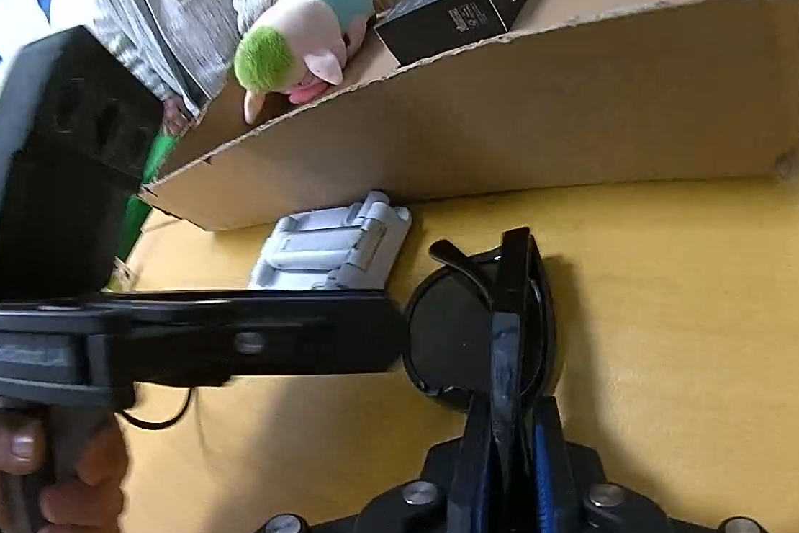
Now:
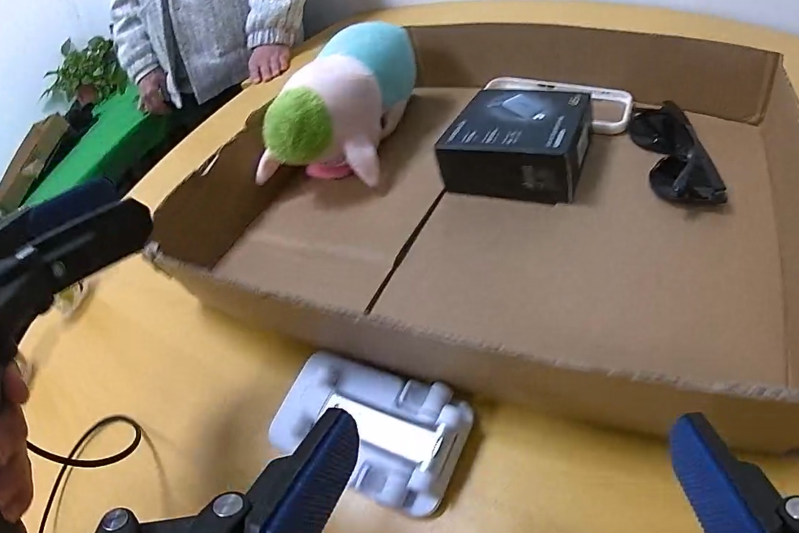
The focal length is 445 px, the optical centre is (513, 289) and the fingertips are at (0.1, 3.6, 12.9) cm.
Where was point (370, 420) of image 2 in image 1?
[311, 239]
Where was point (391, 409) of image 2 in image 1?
[332, 227]
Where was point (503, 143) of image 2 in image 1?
out of view
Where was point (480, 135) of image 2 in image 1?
[411, 3]
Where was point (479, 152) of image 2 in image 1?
[409, 14]
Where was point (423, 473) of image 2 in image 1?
[347, 265]
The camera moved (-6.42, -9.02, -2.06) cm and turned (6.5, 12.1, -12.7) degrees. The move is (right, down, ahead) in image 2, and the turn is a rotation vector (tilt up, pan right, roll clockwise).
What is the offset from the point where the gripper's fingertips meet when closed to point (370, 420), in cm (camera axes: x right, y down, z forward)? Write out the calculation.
Same point in image 1: (311, 239)
Lens distortion: too large to triangulate
Estimated depth ≈ 20.0 cm
Right of the camera ≈ -6.9 cm
Down from the camera ≈ 6.3 cm
Offset = (right, down, depth) - fingertips = (-6.9, 6.3, 20.0) - (0.1, 3.6, 12.9) = (-7.0, 2.7, 7.1) cm
Is that point where the fingertips would close? no
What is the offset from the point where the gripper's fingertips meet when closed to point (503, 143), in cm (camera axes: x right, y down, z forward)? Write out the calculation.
Same point in image 1: out of view, so can't triangulate
Estimated depth ≈ 29.4 cm
Right of the camera ≈ -0.7 cm
Down from the camera ≈ -10.0 cm
Offset = (right, down, depth) - fingertips = (-0.7, -10.0, 29.4) - (0.1, 3.6, 12.9) = (-0.8, -13.6, 16.5) cm
Is that point where the fingertips would close? no
